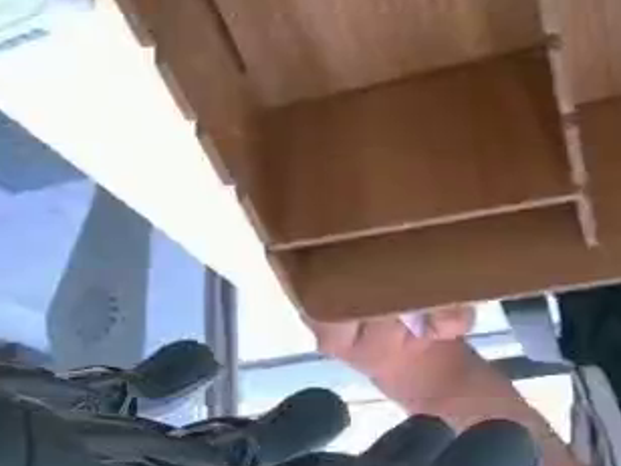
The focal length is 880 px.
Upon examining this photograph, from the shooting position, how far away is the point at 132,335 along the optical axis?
4.561 ft

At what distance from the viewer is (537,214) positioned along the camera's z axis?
29.5 centimetres

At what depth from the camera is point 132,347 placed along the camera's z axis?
1382mm

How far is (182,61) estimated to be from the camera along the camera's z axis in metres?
0.254

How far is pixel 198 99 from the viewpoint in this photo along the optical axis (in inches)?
10.23

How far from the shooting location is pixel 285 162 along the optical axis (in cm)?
30.6

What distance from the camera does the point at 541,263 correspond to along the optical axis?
0.944 feet

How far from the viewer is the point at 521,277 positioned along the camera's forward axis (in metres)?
0.289

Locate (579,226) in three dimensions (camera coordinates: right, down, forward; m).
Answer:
(0.089, -0.002, 0.288)

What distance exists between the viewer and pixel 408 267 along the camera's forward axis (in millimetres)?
304
